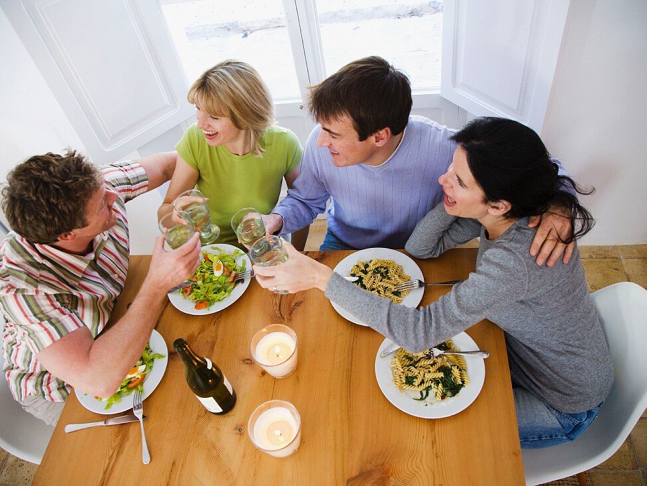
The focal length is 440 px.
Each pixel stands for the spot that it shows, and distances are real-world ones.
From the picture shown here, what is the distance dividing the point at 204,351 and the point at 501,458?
0.86m

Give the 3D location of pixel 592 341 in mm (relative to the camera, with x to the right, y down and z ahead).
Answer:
(763, 278, 1254)

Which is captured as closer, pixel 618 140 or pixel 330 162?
pixel 330 162

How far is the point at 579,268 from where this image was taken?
4.02 feet

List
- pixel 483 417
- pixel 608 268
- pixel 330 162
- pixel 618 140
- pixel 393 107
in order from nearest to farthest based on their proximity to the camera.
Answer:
pixel 483 417 < pixel 393 107 < pixel 330 162 < pixel 618 140 < pixel 608 268

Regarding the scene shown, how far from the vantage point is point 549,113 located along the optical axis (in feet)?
7.07

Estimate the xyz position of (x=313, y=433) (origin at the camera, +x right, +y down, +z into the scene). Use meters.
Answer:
(-0.03, 0.49, 1.14)

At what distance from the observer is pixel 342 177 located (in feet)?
5.96

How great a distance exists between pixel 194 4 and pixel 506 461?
2832 millimetres

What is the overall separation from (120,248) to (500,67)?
1.88 meters

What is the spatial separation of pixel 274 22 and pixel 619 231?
244 centimetres

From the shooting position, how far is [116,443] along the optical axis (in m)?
1.20

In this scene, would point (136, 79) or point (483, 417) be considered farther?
point (136, 79)

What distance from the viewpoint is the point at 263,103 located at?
1821 millimetres

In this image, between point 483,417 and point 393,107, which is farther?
point 393,107

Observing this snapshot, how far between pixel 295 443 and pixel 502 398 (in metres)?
0.54

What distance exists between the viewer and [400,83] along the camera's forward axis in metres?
1.49

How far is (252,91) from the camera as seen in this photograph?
5.81ft

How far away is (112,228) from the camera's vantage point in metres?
1.62

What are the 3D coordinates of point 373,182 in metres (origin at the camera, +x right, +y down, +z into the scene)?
(0.20, -0.24, 1.77)

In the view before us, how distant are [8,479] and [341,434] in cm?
201

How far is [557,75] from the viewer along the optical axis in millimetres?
2014

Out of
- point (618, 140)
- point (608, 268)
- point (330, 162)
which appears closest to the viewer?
point (330, 162)
